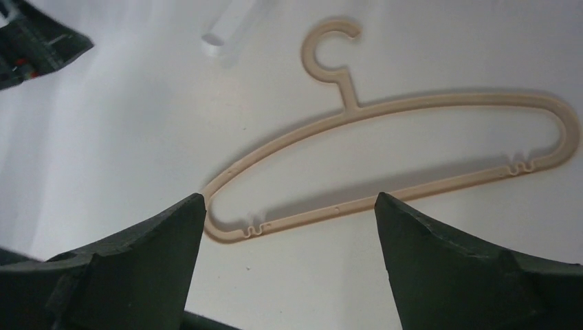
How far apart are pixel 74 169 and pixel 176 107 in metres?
0.17

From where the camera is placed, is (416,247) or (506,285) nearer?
(506,285)

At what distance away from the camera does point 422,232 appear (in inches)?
3.78

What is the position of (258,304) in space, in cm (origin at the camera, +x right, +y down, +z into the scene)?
(-4.2, 16.1, 34.2)

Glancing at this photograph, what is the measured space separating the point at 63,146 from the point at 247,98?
27.9 cm

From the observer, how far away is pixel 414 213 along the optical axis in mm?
115

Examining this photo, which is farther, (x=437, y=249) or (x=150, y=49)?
(x=150, y=49)

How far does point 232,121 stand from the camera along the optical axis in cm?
37.0

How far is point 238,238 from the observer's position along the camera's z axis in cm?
35.2

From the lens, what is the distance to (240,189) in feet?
1.18

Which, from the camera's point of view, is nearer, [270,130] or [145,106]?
[270,130]

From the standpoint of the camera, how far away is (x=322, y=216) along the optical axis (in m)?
0.34

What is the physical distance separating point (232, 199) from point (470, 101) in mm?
292

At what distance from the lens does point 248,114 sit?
36.7cm

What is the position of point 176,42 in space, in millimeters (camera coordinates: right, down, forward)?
(-159, -166, 397)

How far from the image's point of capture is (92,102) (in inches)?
16.31

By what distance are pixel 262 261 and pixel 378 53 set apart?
0.910ft
